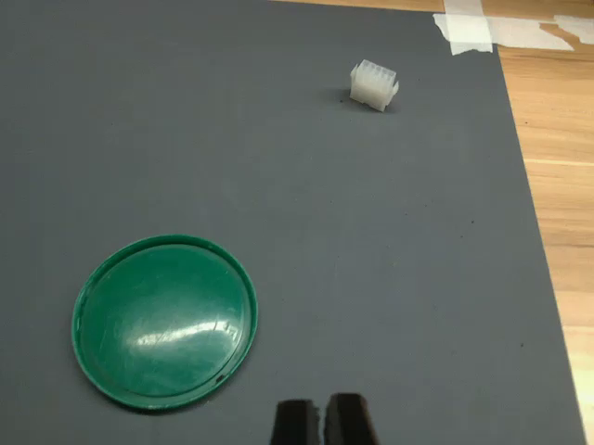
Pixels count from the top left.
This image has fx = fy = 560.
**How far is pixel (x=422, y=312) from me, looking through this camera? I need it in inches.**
11.4in

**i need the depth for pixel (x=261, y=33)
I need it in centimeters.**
39.8cm

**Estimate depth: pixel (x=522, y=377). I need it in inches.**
10.8in

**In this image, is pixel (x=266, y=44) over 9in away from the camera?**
Yes

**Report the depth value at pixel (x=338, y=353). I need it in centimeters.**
27.5cm

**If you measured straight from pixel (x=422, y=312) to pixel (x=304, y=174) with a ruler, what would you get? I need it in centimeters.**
10.5cm

